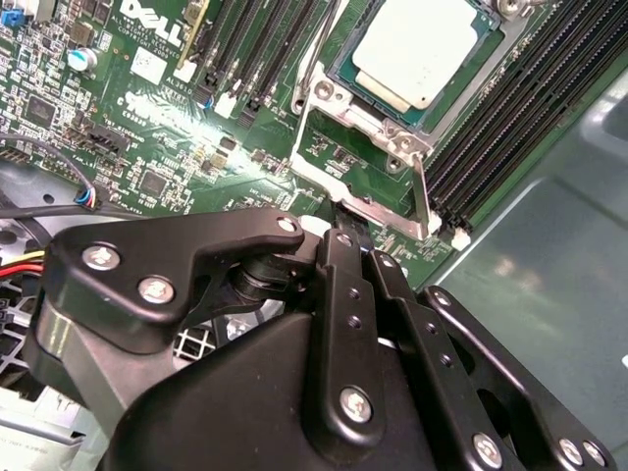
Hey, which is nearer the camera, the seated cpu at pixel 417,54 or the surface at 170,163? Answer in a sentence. I'd say the seated cpu at pixel 417,54.
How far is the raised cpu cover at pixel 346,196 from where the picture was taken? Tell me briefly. 16.0 cm, roughly.
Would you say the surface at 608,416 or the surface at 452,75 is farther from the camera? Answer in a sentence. The surface at 452,75 is the farther one.
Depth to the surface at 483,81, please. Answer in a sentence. I'd estimate 17.8 cm.
